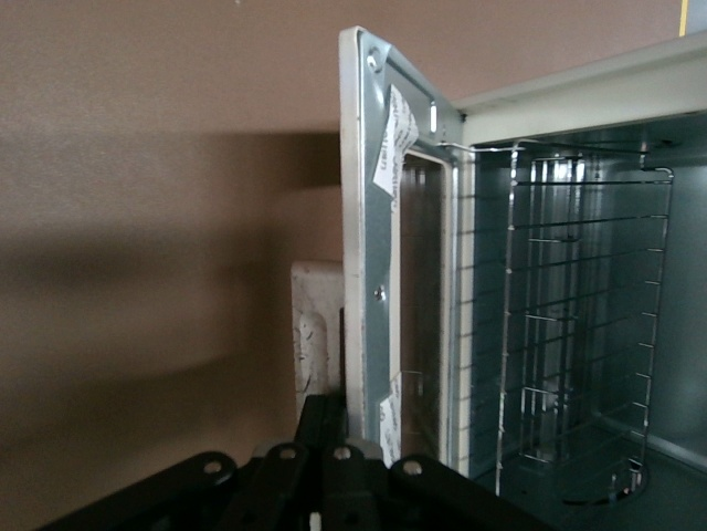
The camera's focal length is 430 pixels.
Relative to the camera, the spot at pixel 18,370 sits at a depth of 19.3 cm.
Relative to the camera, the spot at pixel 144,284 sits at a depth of 21.8 cm.
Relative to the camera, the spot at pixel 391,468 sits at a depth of 10.5 cm.
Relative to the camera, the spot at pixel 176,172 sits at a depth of 21.9 cm.
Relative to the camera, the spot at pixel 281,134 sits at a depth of 24.7 cm.
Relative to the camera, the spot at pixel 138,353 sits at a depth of 22.0 cm.
